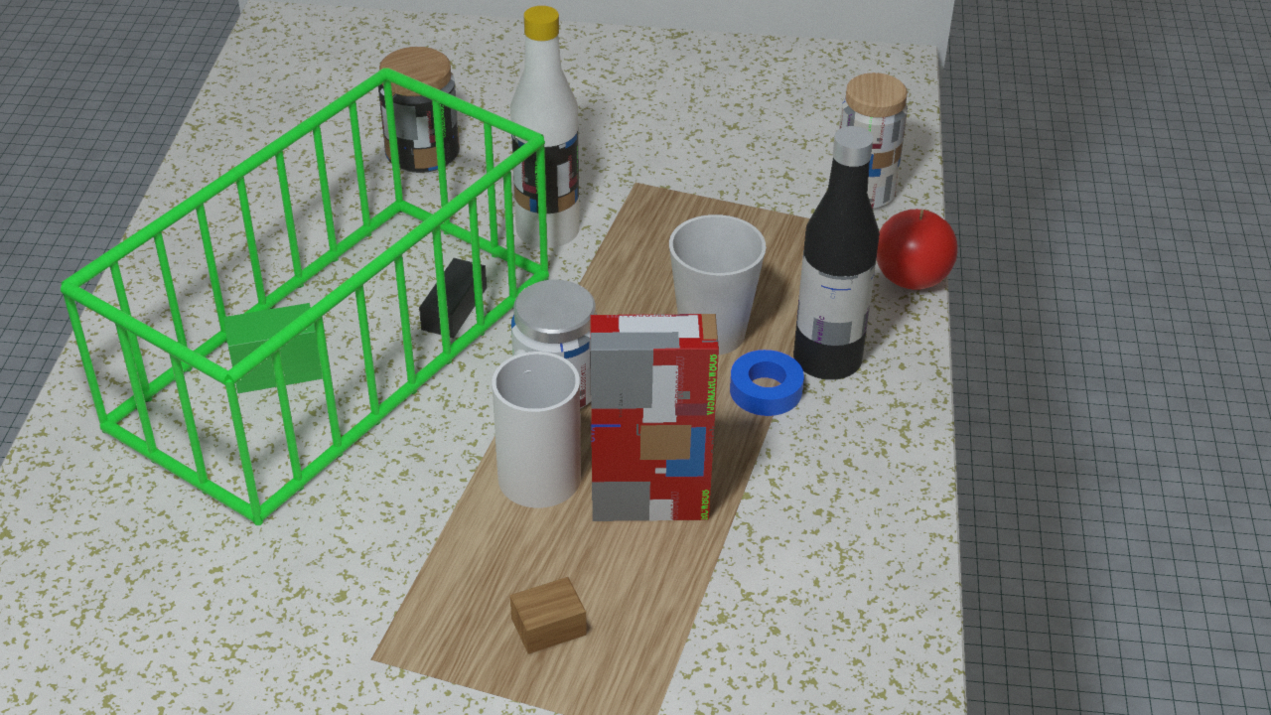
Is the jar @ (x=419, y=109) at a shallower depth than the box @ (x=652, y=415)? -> No
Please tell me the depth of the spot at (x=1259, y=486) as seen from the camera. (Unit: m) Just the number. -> 2.54
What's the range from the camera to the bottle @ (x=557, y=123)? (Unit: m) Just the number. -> 1.49
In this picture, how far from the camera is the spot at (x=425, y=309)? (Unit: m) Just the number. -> 1.47
